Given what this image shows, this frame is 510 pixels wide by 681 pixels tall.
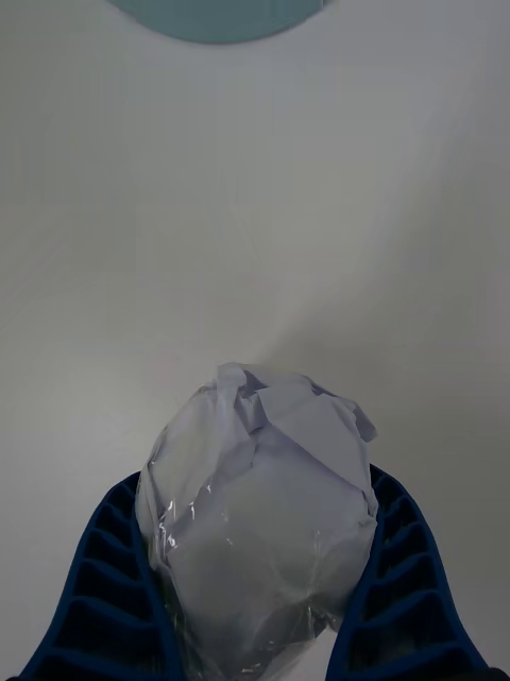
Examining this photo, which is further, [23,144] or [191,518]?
[23,144]

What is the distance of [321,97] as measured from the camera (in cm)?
18.9

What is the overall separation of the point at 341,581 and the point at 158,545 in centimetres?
4.2

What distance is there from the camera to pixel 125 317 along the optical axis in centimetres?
18.7

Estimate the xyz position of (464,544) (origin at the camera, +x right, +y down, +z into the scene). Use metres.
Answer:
(0.094, 0.088, 0.181)

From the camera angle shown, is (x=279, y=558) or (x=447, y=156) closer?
(x=279, y=558)

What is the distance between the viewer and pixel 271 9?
0.583 feet

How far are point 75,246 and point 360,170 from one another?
0.437ft

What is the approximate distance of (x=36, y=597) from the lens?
0.603 ft

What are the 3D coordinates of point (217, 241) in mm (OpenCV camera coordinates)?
(-15, -46, 188)

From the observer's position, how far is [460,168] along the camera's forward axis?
187mm

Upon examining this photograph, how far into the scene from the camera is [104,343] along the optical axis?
7.36 inches

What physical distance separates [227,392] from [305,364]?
0.082 meters

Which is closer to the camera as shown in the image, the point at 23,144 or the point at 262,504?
the point at 262,504

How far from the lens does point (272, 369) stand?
185 millimetres

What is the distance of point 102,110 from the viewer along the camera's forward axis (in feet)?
0.625

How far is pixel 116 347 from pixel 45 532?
0.089 metres

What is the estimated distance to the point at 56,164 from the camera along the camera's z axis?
190 mm

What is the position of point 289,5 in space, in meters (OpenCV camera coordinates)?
(0.017, -0.147, 0.180)

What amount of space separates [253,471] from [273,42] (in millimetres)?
193

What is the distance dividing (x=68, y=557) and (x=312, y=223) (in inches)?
7.25
